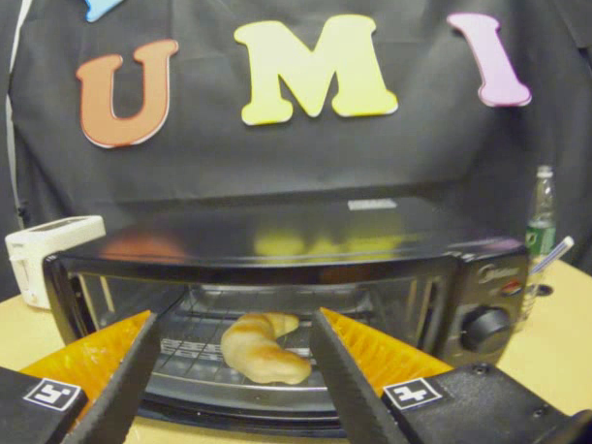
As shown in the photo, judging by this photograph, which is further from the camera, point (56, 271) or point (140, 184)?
point (140, 184)

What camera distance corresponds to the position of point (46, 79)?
0.613 m

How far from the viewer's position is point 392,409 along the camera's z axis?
7.7 centimetres

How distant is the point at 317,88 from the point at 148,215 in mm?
527

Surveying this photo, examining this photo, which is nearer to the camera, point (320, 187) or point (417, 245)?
point (417, 245)

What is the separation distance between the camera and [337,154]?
26.21 inches

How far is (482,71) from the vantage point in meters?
0.586

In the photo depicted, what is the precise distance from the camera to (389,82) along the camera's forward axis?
0.641m

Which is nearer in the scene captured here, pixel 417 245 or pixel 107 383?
pixel 107 383

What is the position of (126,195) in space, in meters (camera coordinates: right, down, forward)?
(-0.414, -0.070, 0.688)

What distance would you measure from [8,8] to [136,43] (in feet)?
2.109

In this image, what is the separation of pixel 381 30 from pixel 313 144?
0.394m

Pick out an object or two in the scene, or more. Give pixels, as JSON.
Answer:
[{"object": "black electric oven", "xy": [289, 238]}, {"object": "golden croissant", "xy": [262, 350]}, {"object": "bottle", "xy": [541, 214]}]

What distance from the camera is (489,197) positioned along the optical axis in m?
0.644

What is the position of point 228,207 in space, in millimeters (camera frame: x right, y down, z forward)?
(-152, -35, 692)

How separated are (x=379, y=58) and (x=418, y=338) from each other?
0.695 metres

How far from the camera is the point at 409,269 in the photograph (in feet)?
0.536

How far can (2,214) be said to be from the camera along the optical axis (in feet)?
2.030
